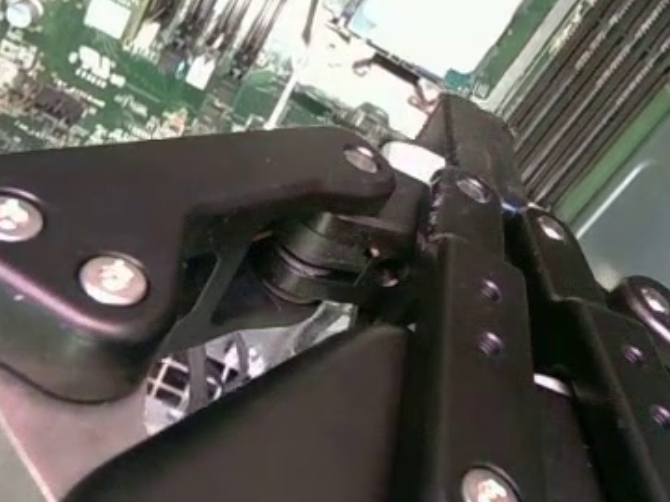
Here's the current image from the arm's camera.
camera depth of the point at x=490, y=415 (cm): 7
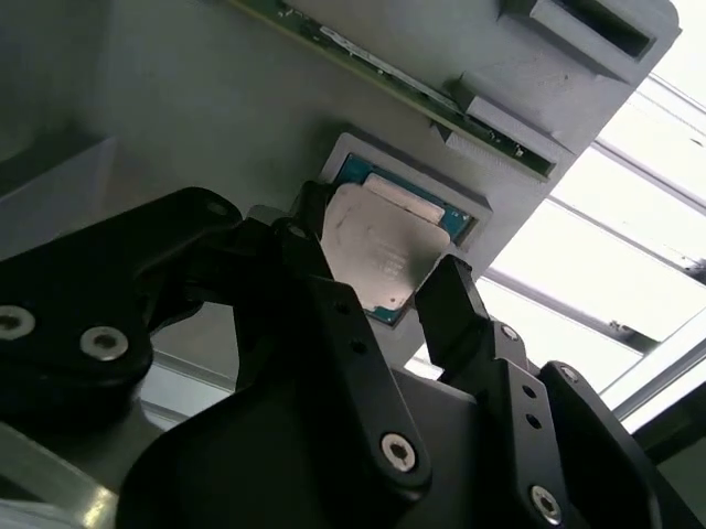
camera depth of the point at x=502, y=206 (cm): 15
